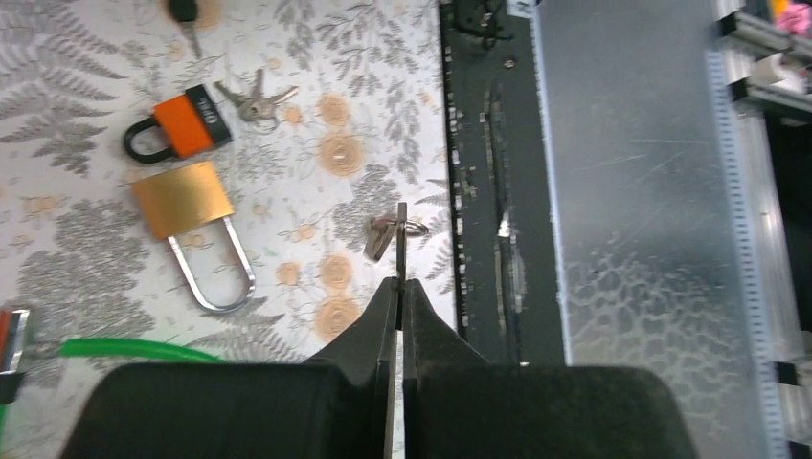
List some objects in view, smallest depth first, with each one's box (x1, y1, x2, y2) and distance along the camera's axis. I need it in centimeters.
green cable: [59, 338, 222, 362]; 26.7 cm
brass padlock: [132, 161, 256, 314]; 29.8 cm
orange padlock: [124, 85, 232, 164]; 30.7 cm
silver key: [180, 22, 202, 59]; 33.5 cm

